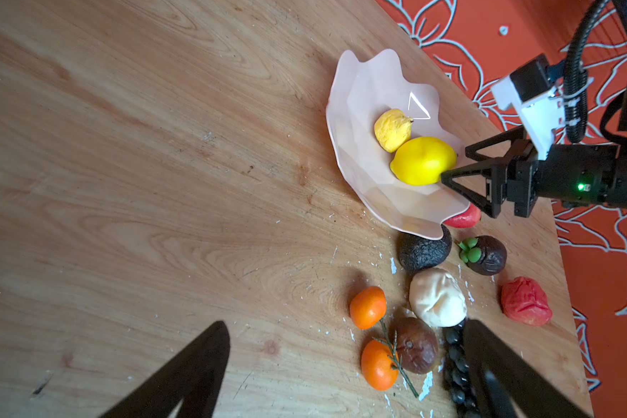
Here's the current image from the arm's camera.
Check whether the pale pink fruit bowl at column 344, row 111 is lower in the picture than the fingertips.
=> no
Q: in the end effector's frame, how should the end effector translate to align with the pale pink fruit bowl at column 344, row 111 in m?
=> right 0.002 / up 0.038
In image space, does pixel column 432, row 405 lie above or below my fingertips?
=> below
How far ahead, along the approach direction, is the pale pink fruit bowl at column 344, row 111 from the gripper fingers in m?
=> 0.268
